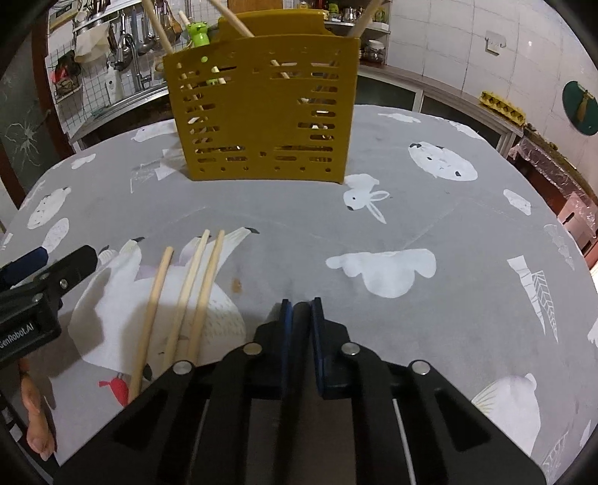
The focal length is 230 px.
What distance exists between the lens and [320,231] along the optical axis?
0.165 meters

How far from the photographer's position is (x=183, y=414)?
0.146 feet

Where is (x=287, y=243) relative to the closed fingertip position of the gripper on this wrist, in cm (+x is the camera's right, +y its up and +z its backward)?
(-0.9, 3.7, -2.8)

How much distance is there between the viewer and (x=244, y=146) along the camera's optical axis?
182mm

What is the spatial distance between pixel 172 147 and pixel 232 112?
15.6 centimetres

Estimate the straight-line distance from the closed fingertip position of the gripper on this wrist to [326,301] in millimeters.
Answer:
15

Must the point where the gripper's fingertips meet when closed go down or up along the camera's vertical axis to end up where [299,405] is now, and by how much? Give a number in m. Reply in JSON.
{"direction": "down", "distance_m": 0.042}

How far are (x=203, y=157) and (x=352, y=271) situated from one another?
0.540 feet

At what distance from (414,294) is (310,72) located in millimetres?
170

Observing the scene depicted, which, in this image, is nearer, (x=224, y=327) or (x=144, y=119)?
(x=224, y=327)

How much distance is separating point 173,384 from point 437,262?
0.171 meters

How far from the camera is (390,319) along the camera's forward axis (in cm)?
12.3

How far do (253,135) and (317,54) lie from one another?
0.281 feet

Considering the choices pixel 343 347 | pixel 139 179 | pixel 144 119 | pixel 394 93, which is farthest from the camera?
pixel 394 93

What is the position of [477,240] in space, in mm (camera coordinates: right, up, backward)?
(159, 4, -162)

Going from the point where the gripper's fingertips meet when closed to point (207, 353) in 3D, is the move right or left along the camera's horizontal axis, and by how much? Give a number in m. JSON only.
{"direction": "left", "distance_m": 0.051}

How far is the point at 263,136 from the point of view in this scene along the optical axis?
175 millimetres

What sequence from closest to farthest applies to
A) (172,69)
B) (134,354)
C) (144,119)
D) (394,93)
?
1. (134,354)
2. (172,69)
3. (144,119)
4. (394,93)

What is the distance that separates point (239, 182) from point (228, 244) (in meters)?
0.074

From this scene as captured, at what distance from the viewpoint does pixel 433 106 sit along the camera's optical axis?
2.921 ft

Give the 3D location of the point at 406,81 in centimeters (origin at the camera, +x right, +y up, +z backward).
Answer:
(56.5, 87.1, -89.4)

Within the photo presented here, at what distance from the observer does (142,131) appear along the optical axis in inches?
11.84

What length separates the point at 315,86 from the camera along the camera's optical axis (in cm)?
14.1

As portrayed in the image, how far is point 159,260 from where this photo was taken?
0.481 feet

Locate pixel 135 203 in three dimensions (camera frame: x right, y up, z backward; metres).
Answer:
(-0.167, 0.043, -0.189)

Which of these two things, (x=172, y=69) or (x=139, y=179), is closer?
(x=172, y=69)

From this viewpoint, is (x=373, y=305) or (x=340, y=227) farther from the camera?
(x=340, y=227)
